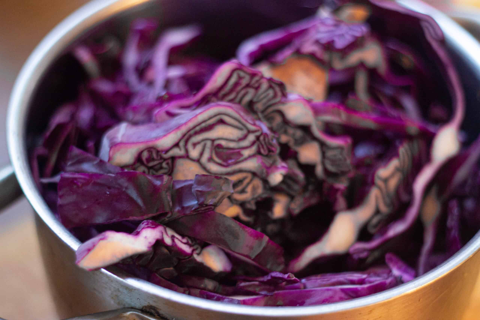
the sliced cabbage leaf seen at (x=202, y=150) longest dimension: 7.8 cm.
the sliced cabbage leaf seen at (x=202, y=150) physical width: 4.5 cm.
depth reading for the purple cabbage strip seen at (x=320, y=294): 28.3 cm.
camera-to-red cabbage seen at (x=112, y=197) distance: 28.5 cm.
